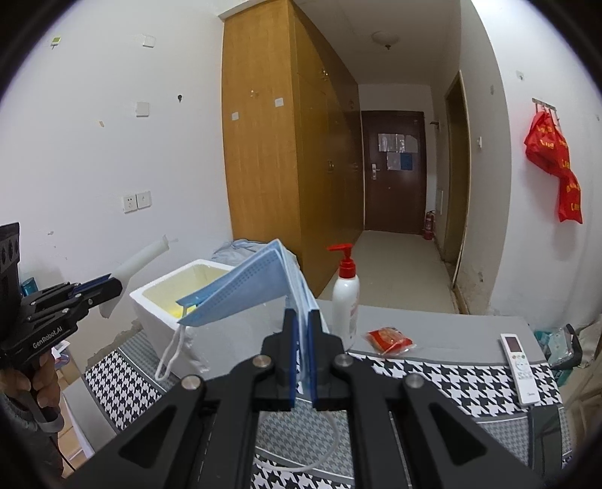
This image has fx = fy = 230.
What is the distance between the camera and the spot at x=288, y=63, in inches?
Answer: Around 43.1 inches.
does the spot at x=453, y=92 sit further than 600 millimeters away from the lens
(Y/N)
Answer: Y.
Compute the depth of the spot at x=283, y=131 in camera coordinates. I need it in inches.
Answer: Approximately 51.1 inches.
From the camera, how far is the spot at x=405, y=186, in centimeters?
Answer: Looks like 331.8 centimeters.
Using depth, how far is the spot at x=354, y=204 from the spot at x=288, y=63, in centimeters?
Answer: They're about 220.0 centimeters apart.
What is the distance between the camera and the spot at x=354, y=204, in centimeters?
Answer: The depth is 306.7 centimeters.
